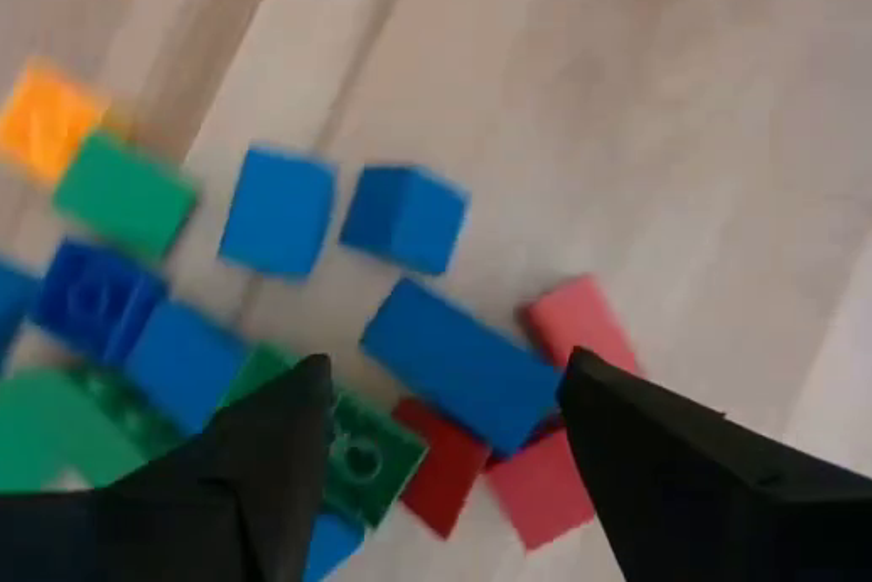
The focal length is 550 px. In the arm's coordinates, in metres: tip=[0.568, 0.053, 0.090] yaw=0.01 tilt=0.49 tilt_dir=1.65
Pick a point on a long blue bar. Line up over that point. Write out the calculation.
Long blue bar: at (459, 363)
Spot straight below the gripper: (433, 366)
Error right in the picture ≈ 0.008 m
Error up in the picture ≈ 0.001 m
Picture right, in the arm's axes = (cos(yaw), sin(yaw)) = (cos(0.01), sin(0.01)) = (1.000, 0.010)
Picture up, in the arm's axes = (-sin(yaw), cos(yaw)) = (-0.010, 1.000)
Move = error right · picture right + error up · picture up = 0.008 · (1.000, 0.010) + 0.001 · (-0.010, 1.000) = (0.008, 0.001) m
Target = tip + move = (0.568, 0.053) + (0.008, 0.001) = (0.576, 0.054) m
Distance to move = √(0.008² + 0.001²) = 0.008 m
Already lined up (within 0.02 m)? 0.008 < 0.02, so yes
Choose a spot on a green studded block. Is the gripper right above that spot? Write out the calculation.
Green studded block: at (366, 456)
Spot straight below the gripper: (433, 366)
Error right in the picture ≈ -0.021 m
Error up in the picture ≈ -0.028 m
Picture right, in the arm's axes = (cos(yaw), sin(yaw)) = (cos(0.01), sin(0.01)) = (1.000, 0.010)
Picture up, in the arm's axes = (-sin(yaw), cos(yaw)) = (-0.010, 1.000)
Move = error right · picture right + error up · picture up = -0.021 · (1.000, 0.010) + (-0.028) · (-0.010, 1.000) = (-0.021, -0.028) m
Target = tip + move = (0.568, 0.053) + (-0.021, -0.028) = (0.547, 0.025) m
Distance to move = √((-0.021)² + (-0.028)²) = 0.035 m
Lined up (within 0.02 m)? 0.035 ≥ 0.02, so no
